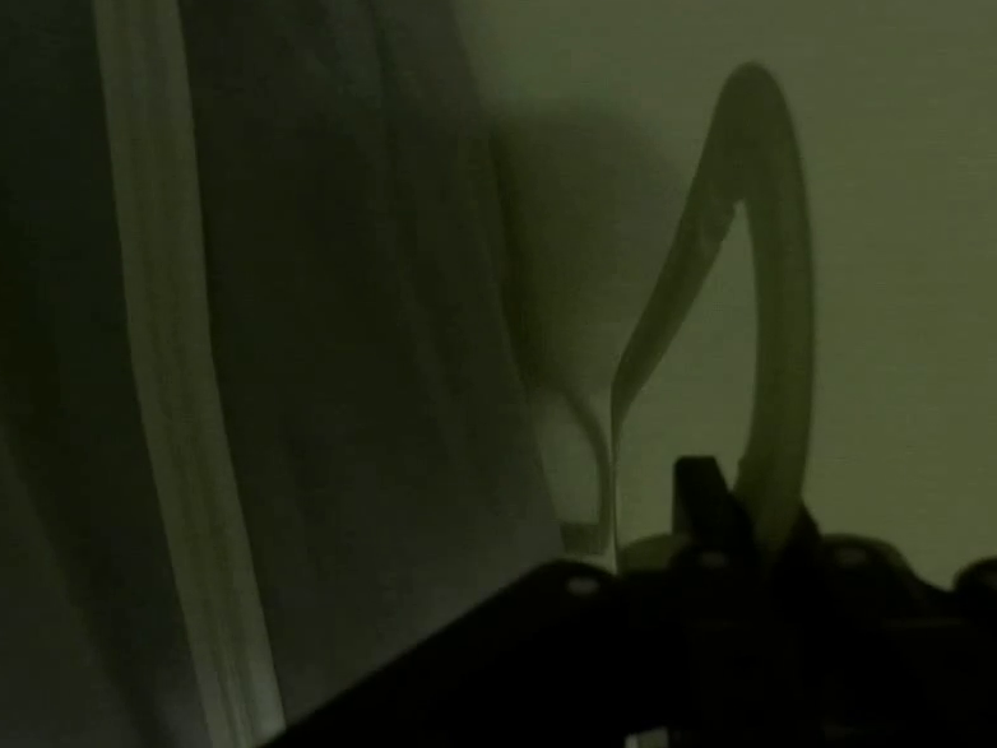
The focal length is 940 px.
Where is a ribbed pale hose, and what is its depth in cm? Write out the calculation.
Location: (137, 35)
Edge pixels: (132, 354), (209, 342)
Size in the image = sqrt((209 - 132)^2 + (354 - 342)^2) = 78 px
Real size: about 3.0 cm
Distance = focal length * real size / size in the image = 940 * 3.0 / 78 = 36.2 cm
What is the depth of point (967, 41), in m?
0.462
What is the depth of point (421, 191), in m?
0.503
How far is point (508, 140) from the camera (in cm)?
54.3
